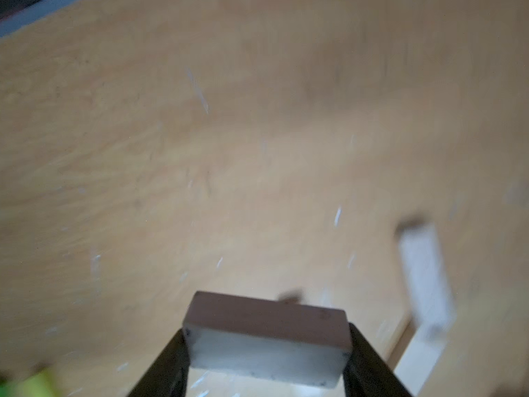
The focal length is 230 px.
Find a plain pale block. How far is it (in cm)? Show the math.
Position in the image: (255, 338)
Endpoints: (183, 329), (351, 351)
Span in pixels = sqrt((351 - 183)**2 + (351 - 329)**2) = 169 px
Physical span ~ 5.9 cm
Depth = focal length * physical span / span in pixels = 230 * 5.9 / 169 = 8.0 cm
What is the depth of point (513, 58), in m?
0.219
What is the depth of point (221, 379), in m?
0.268
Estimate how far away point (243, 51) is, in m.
0.253
